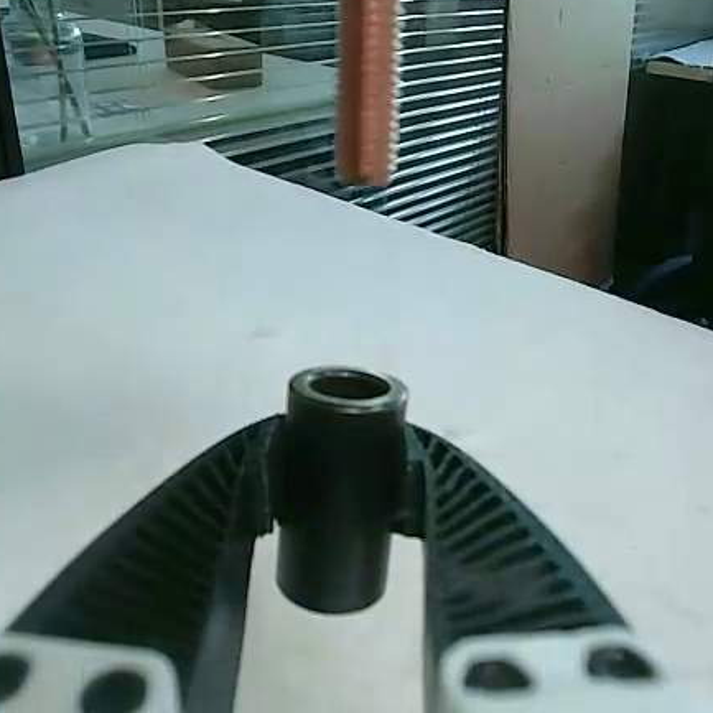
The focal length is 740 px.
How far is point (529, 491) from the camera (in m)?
0.319
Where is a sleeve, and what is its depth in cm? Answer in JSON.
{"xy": [343, 484], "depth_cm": 12.2}
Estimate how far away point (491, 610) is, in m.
0.086
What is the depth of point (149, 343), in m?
0.418
